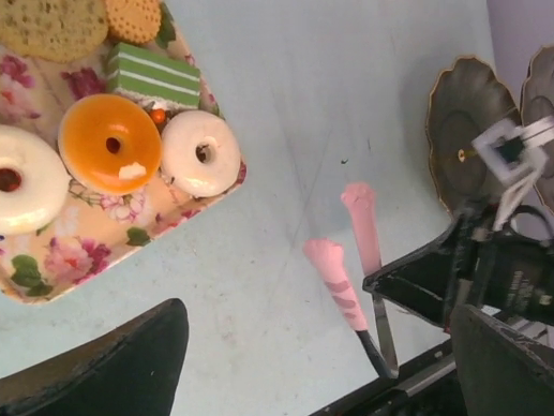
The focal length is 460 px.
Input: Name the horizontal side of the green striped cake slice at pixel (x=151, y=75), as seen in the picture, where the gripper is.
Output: Right
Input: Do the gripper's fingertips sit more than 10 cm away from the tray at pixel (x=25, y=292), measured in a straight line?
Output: Yep
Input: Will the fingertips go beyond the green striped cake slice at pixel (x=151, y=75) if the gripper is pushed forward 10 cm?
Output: Nope
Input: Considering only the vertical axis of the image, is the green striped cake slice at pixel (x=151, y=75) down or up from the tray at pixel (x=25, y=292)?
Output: Up
